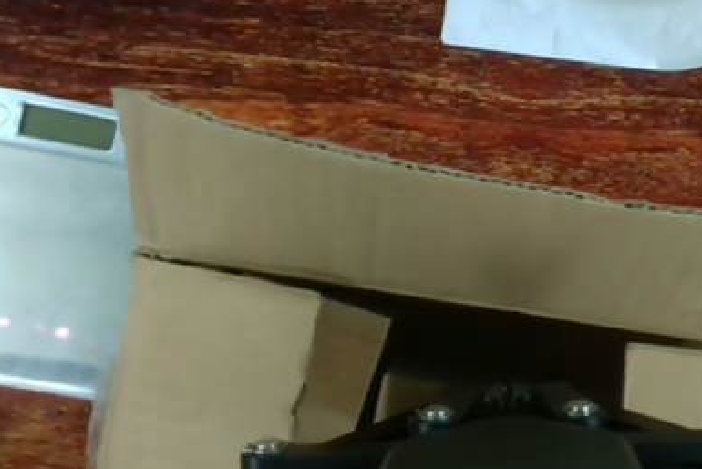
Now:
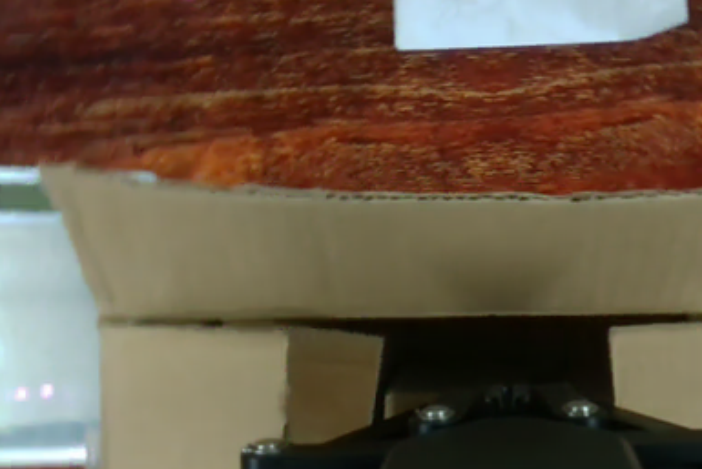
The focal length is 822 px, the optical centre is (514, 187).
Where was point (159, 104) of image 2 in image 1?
[200, 57]
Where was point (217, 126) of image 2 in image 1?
[254, 88]
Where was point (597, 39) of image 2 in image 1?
[636, 64]
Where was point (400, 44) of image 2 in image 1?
[445, 38]
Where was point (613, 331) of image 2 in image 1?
[631, 346]
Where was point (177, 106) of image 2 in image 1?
[218, 62]
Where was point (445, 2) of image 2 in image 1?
[495, 5]
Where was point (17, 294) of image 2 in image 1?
[29, 221]
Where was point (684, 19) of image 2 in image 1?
out of view
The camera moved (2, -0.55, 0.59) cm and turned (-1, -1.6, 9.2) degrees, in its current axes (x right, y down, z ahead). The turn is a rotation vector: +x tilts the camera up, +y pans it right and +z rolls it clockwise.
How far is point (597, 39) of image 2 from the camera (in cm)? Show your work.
Match in image 1: (636, 64)
Lens distortion: small
With the camera's turn undone = (636, 64) rotated by (1, 1.6, -9.2) degrees = (637, 29)
Shift in x = 637 - 597 = 40 px
Pixels from centre = 637 - 514 = 123 px
Depth = (focal length · move right - pixels from centre · move ahead) / shift = (822 · 2 - 123 · 0.59) / 40 = (1644 - 72.57) / 40 = 1571.43 / 40 = 39.3 cm
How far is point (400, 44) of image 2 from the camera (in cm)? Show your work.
Match in image 1: (445, 38)
Lens distortion: small
With the camera's turn undone = (445, 38) rotated by (1, 1.6, -9.2) degrees = (444, 35)
Shift in x = 444 - 400 = 44 px
Pixels from centre = 444 - 514 = -70 px
Depth = (focal length · move right - pixels from centre · move ahead) / shift = (822 · 2 - (-70) · 0.59) / 44 = (1644 - (-41.3)) / 44 = 1685.3 / 44 = 38.3 cm
